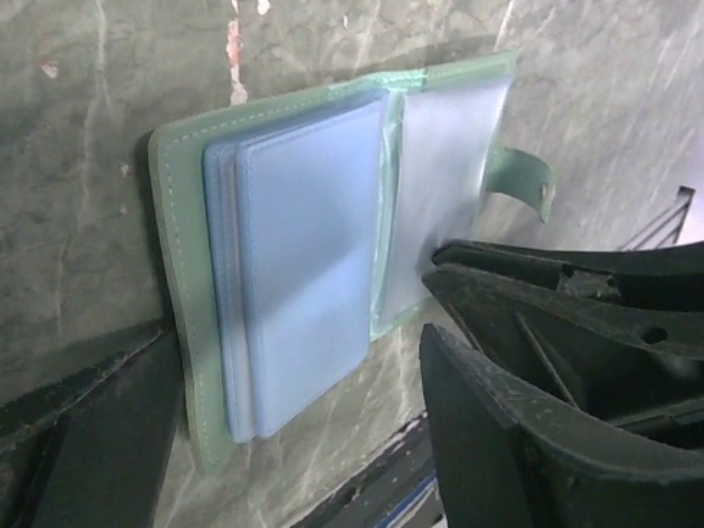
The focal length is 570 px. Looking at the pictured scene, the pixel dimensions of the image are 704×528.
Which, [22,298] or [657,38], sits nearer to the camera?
[22,298]

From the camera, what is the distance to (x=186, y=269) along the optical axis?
137mm

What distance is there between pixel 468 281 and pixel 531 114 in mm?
105

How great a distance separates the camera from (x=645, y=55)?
1.212 feet

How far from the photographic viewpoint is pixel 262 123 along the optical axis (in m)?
0.139

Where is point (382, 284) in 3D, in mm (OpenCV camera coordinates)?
(11, 7, 208)

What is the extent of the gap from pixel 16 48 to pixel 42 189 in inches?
1.06

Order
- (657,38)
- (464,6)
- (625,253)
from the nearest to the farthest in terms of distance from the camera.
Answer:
(464,6)
(625,253)
(657,38)

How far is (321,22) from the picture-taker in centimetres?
15.1

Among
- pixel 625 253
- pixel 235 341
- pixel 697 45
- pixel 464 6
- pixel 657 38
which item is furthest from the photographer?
pixel 697 45

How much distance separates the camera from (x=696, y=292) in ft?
0.678

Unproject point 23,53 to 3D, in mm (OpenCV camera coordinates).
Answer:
(-60, -38, 99)

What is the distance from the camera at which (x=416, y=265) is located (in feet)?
0.739

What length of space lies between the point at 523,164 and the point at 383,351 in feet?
0.328

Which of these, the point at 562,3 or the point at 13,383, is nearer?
the point at 13,383

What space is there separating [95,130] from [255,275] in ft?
0.170

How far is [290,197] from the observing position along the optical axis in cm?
14.4

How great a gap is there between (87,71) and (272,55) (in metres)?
0.049

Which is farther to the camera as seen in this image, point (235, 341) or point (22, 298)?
point (235, 341)

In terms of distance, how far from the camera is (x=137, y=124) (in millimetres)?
121

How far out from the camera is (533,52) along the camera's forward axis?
9.87 inches

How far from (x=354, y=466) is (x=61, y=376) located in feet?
0.544

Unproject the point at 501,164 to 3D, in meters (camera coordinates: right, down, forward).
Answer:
(0.065, -0.043, 0.248)
